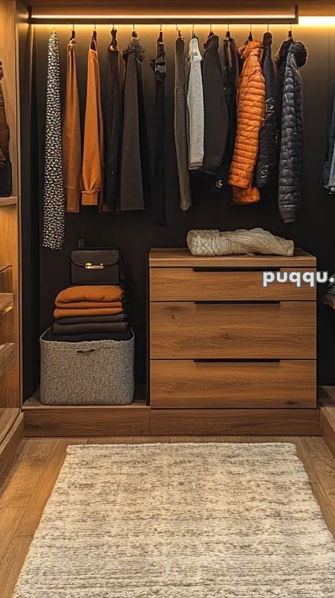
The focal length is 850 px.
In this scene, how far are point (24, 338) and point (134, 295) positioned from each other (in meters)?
0.67

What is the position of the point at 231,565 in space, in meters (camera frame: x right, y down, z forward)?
(0.20, 0.83, 2.69)

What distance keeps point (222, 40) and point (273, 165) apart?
0.76 meters

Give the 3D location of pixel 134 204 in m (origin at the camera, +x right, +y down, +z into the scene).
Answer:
(-0.16, -0.47, 4.22)

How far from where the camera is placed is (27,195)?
4.30 meters

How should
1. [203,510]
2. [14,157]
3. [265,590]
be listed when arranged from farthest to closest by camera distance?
[14,157]
[203,510]
[265,590]

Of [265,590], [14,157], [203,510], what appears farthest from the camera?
[14,157]

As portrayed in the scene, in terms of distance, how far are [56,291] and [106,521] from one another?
71.8 inches

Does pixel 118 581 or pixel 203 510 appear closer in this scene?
pixel 118 581

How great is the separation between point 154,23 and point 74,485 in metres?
2.35

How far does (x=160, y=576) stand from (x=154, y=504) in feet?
2.02

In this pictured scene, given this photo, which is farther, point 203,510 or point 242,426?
point 242,426

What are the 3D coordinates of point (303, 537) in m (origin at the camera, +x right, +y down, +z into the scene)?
(0.46, 0.80, 2.90)

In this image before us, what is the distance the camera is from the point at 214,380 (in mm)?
4128

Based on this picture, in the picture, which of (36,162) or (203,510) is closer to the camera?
(203,510)

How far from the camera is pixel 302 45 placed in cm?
412

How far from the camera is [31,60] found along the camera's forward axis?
4.35 metres

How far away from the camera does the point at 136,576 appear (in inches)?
104

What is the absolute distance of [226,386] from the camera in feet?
13.5

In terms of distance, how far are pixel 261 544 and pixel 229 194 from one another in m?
2.19

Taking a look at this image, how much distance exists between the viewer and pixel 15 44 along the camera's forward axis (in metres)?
3.95

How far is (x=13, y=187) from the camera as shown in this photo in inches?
158

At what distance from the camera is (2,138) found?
3.59 m
